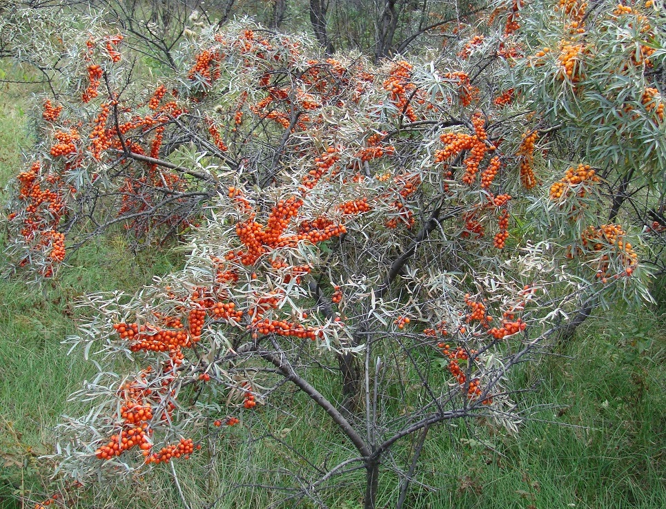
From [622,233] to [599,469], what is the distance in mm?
1416

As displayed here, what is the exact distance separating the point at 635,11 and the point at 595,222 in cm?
84

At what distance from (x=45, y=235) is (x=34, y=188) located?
0.23 meters

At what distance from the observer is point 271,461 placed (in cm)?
325

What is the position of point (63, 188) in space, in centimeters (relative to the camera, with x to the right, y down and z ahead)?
(-134, -33, 305)

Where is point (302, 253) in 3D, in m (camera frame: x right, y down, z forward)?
(-0.11, 0.00, 2.13)

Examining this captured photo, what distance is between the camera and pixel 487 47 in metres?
3.20

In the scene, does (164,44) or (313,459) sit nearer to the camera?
(313,459)

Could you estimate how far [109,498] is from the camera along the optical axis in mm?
2766

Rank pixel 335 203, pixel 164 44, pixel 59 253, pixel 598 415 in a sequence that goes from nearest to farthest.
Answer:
pixel 335 203
pixel 59 253
pixel 598 415
pixel 164 44

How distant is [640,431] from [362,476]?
1.60 meters

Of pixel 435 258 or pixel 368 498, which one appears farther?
pixel 435 258

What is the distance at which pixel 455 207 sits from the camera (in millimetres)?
3088

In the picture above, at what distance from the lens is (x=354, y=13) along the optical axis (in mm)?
7223

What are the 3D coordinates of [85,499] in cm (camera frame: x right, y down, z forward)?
(-119, 117, 294)

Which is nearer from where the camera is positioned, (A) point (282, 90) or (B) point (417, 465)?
(B) point (417, 465)

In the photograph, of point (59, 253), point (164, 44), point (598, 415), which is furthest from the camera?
point (164, 44)

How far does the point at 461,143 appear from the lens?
107 inches

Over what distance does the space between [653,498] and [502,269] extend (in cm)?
138

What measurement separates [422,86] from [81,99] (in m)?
1.80

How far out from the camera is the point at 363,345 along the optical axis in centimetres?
216

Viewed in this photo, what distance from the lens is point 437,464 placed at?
3273mm

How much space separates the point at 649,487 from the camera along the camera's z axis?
318 centimetres
